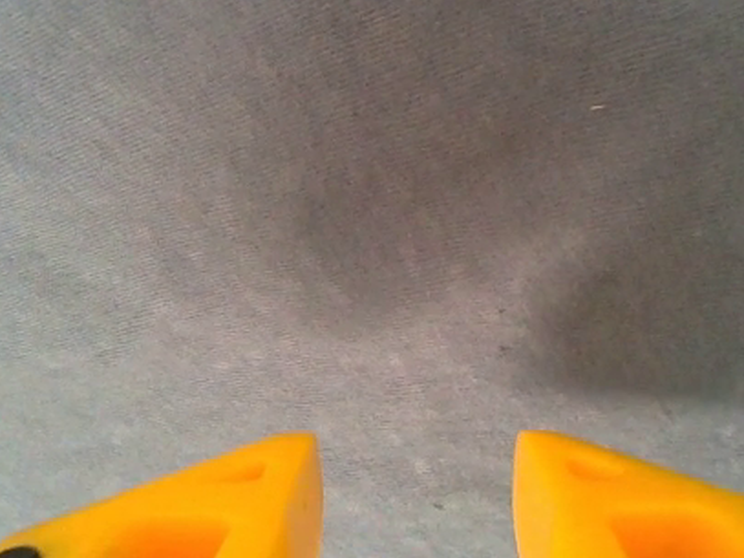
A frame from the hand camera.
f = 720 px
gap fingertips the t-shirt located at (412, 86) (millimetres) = 49
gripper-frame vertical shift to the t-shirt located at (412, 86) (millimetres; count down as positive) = -47
